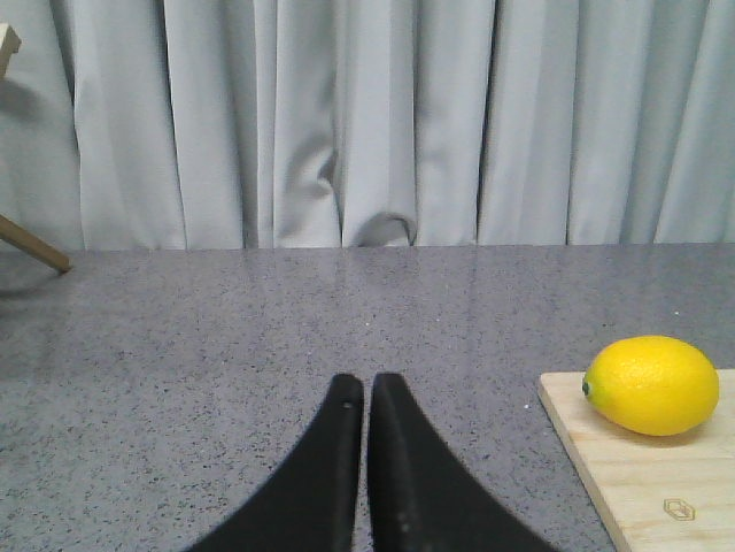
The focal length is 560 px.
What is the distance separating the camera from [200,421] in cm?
43.4

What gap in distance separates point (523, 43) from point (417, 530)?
66.3 cm

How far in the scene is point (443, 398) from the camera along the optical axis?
0.46 metres

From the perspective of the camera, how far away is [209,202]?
71.6 centimetres

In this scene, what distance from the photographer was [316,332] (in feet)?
1.81

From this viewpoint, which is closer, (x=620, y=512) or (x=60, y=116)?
(x=620, y=512)

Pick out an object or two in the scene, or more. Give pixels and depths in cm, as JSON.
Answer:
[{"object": "lemon", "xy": [654, 385], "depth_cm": 36.5}]

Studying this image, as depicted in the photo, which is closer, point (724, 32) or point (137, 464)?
point (137, 464)

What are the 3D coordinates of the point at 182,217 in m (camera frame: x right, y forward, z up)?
(-0.239, 0.728, 0.045)

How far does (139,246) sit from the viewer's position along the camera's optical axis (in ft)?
2.42

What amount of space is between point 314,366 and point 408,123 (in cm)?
32.8

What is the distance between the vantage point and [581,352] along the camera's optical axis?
20.46 inches

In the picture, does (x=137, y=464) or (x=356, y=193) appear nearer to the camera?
(x=137, y=464)

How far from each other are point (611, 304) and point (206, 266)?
46.5 centimetres

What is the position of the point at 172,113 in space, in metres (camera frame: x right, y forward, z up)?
(-0.231, 0.674, 0.165)

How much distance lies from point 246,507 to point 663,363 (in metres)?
0.37

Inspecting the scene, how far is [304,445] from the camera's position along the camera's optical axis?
0.08 metres

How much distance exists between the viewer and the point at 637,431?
381 mm
